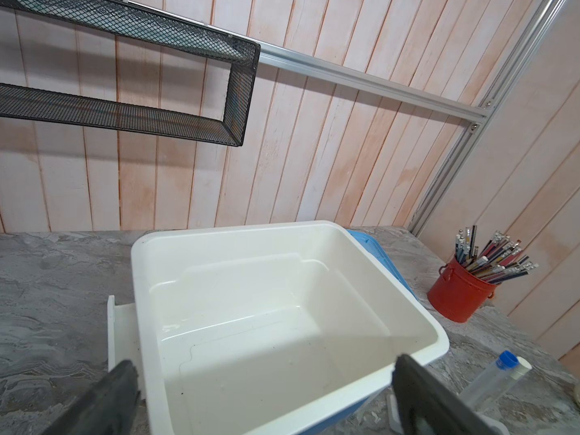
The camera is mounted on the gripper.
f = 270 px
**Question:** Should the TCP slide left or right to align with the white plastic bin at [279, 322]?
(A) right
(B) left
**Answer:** (A) right

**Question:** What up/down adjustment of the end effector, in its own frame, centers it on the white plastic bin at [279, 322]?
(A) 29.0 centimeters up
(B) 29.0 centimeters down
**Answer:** (B) 29.0 centimeters down

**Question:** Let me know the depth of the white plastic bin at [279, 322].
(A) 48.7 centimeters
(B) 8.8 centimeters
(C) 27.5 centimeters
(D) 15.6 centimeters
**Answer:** (A) 48.7 centimeters

